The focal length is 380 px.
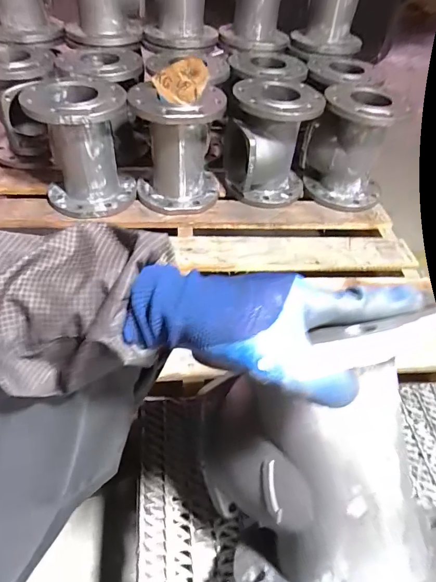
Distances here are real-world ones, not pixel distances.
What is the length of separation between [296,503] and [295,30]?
1.235 meters

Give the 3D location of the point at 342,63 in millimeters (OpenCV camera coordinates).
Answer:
(332, -606, 1014)

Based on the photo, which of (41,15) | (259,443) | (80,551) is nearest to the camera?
(259,443)

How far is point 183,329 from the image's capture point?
0.763 feet

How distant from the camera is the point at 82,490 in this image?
0.355 metres

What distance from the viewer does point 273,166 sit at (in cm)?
93.4

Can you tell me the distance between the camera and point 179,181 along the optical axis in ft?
3.005

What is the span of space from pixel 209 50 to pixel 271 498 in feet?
3.699

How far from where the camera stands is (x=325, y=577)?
0.986 ft

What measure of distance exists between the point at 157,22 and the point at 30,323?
1.249 metres

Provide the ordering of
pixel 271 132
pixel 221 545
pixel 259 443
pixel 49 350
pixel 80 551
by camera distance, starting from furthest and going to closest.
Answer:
pixel 271 132 > pixel 80 551 > pixel 221 545 > pixel 259 443 > pixel 49 350

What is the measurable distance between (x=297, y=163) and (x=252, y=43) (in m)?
0.343

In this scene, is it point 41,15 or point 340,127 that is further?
point 41,15

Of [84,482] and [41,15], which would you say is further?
[41,15]

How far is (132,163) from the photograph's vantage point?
1.097 metres

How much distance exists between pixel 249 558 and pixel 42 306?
310 mm

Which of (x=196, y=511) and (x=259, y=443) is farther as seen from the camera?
(x=196, y=511)

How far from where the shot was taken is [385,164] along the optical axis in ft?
3.200

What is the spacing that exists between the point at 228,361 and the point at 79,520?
1.818 feet

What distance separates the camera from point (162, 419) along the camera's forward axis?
1.687 feet

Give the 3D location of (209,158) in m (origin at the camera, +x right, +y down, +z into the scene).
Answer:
(-0.023, -0.383, 1.103)

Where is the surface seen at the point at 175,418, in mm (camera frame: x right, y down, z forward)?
(-58, 173, 515)

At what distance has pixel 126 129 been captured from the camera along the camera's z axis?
102.1cm
